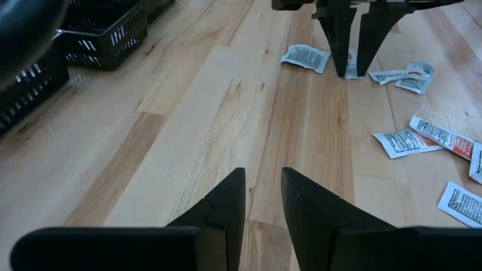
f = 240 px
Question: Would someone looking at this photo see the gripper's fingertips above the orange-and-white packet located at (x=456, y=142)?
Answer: no

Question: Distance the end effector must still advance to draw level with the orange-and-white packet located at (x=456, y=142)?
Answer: 113 mm

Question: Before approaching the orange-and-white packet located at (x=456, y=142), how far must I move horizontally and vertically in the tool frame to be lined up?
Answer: right by 188 mm and down by 25 mm

